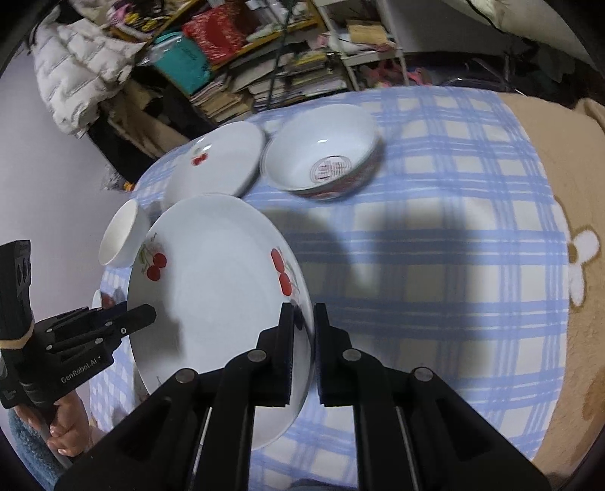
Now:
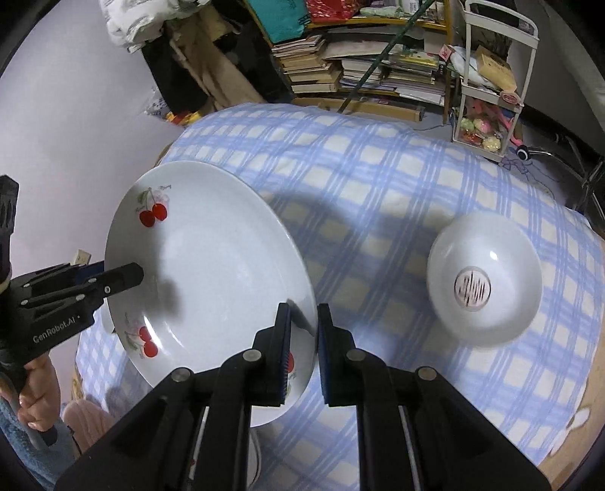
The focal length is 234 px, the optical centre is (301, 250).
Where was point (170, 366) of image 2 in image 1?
hidden
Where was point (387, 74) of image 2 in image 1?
[290, 83]
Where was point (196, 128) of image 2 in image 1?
[142, 180]
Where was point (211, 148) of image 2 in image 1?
[152, 185]
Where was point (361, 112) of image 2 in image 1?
hidden
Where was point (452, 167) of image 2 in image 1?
[304, 110]
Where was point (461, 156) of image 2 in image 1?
[314, 101]
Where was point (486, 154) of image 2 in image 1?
hidden
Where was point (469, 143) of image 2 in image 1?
hidden
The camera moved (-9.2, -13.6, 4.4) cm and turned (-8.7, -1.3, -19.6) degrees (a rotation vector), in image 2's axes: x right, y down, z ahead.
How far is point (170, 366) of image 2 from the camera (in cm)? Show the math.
Match in image 1: hidden, so can't triangulate
Depth ~ 15.8 cm
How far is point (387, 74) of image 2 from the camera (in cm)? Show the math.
Match in image 1: (290, 83)
Lens distortion: too large to triangulate
Depth ~ 66.4 cm
